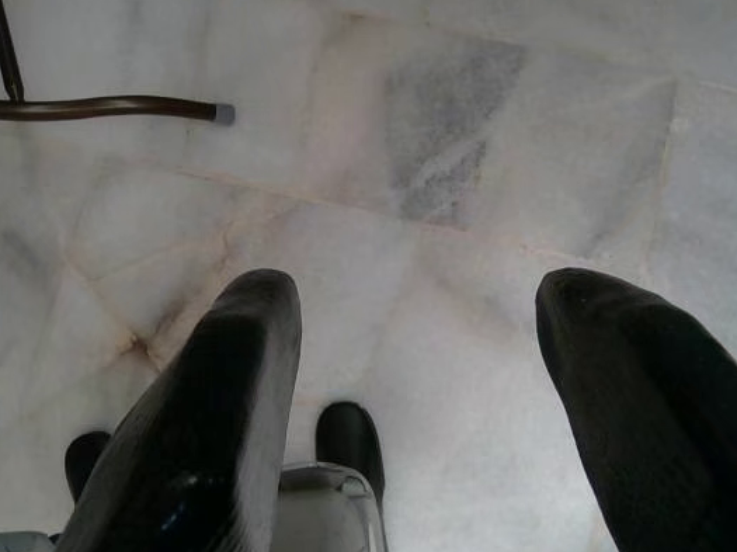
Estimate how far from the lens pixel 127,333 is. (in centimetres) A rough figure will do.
68

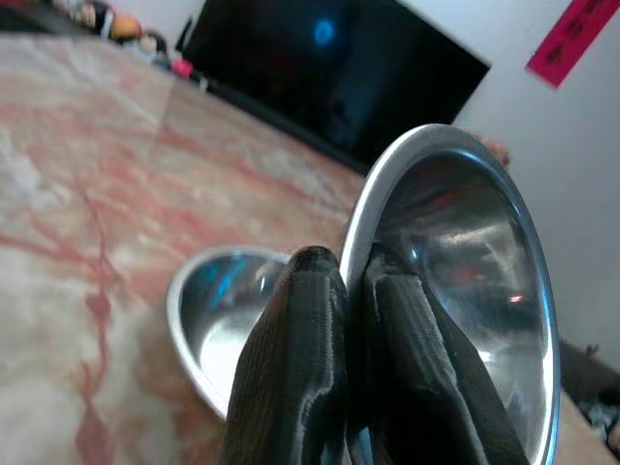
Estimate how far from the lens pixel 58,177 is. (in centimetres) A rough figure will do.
36

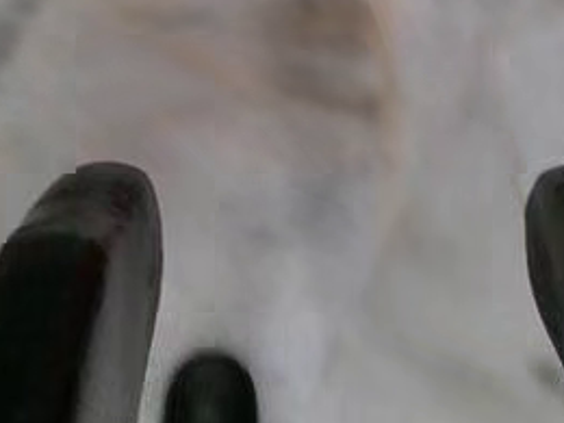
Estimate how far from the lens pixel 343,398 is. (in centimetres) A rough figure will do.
66

